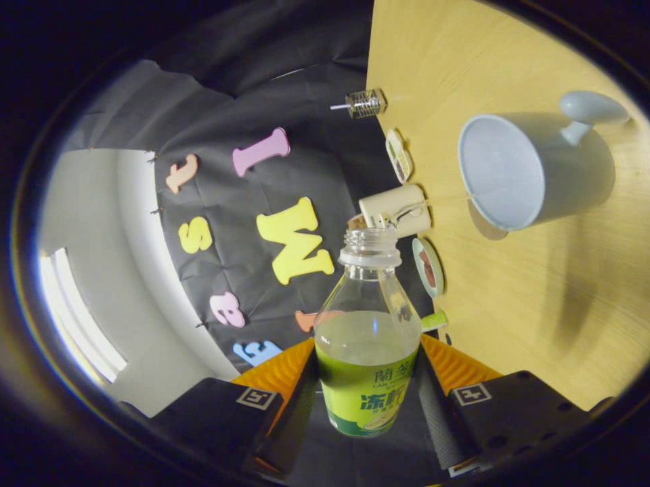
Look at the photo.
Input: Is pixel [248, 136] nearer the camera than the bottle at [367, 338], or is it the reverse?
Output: the bottle at [367, 338]
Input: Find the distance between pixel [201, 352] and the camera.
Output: Looks like 1361 mm.
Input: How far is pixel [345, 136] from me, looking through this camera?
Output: That's 746 mm.
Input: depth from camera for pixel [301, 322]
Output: The camera is 1003 mm from pixel [301, 322].
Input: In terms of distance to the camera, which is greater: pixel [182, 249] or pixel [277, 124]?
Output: Pixel [182, 249] is further.
